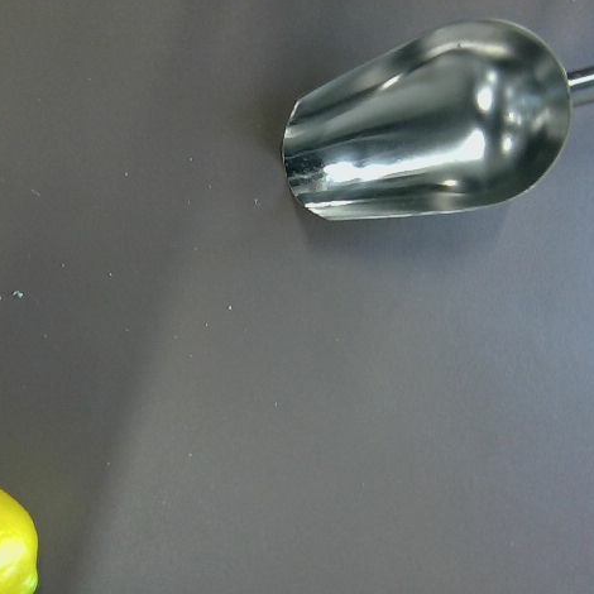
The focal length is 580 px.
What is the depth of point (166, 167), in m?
0.329
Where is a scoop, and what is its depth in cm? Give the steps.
Location: (431, 120)
Endpoints: (453, 24), (489, 205)
Span in pixels = √((489 − 453)² + (205 − 24)²) = 185 px
Physical span ≈ 9.6 cm
Depth = focal length × physical span ÷ span in pixels = 580 × 9.6 ÷ 185 = 30.1 cm
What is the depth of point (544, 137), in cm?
30.4
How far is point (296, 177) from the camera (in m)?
0.327
